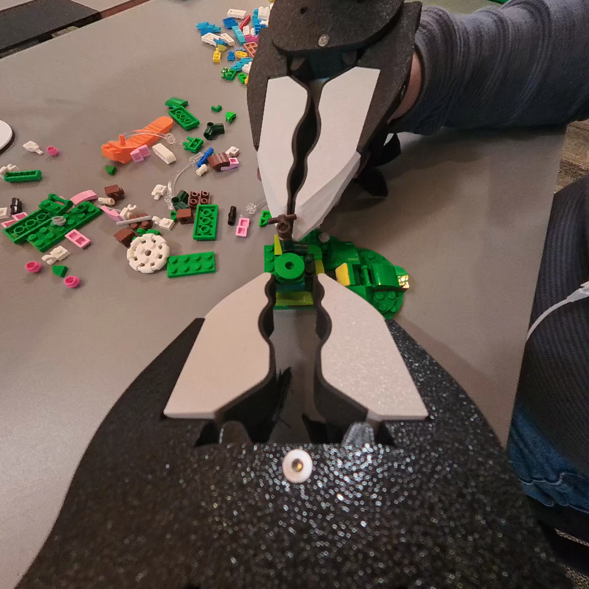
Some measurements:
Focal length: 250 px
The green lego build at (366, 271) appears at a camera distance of 0.165 metres.
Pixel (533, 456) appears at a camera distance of 0.255 metres.
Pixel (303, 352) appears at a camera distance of 0.154 metres.
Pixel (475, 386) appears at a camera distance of 0.149 metres.
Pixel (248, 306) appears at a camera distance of 0.101 metres.
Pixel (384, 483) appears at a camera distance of 0.047 metres.
